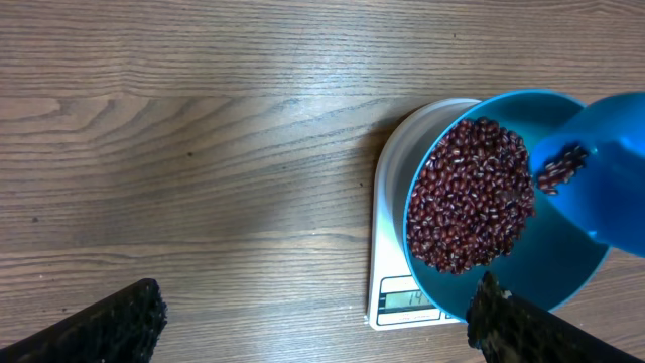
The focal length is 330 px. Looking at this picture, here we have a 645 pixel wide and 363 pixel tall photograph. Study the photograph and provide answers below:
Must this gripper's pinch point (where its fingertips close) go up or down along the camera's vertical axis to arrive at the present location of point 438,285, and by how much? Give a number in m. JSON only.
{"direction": "down", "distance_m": 0.048}

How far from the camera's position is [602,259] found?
0.24 meters

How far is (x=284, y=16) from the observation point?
270 millimetres

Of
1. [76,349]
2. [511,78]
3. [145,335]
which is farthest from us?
[511,78]

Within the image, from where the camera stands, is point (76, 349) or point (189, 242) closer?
point (76, 349)

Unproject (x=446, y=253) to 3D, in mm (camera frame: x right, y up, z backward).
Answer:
(103, -59, -273)

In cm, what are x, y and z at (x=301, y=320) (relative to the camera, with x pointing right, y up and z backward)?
(-2.1, -13.6, -32.1)

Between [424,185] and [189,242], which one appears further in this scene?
[189,242]

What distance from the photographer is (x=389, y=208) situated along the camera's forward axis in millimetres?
278

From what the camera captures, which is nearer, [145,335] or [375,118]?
[145,335]

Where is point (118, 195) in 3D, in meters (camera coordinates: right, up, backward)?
(-0.172, -0.011, -0.272)

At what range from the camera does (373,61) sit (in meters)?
0.29

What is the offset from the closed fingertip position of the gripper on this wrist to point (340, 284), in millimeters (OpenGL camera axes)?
(18, -67, -226)

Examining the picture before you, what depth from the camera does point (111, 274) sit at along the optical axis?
28.2cm

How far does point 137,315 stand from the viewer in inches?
3.28

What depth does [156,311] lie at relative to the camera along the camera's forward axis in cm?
9.3

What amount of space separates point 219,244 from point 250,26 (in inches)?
7.42

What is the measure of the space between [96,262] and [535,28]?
45.3 cm

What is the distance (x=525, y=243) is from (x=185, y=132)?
0.31 m

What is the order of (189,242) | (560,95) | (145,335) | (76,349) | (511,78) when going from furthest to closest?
(511,78) > (189,242) > (560,95) > (145,335) > (76,349)

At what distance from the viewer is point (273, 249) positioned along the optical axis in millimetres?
303

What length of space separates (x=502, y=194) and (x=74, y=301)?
0.38 metres

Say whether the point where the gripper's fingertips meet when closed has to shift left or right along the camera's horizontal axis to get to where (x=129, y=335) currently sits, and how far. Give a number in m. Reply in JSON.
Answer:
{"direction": "left", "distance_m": 0.047}

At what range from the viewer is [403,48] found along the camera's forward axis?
291 mm

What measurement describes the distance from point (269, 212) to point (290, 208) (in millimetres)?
19

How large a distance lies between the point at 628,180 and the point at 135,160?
0.33 metres

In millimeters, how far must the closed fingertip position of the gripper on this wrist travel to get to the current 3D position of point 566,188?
177
